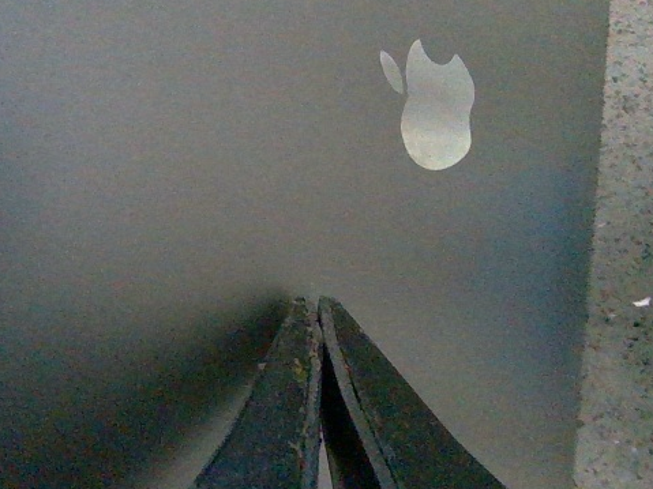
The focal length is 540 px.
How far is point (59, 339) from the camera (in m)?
0.079
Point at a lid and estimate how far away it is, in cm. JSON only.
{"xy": [162, 105], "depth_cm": 9.0}
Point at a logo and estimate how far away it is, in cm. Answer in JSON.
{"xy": [436, 105], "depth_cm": 13.6}
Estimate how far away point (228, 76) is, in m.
0.098
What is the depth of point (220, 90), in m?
0.097
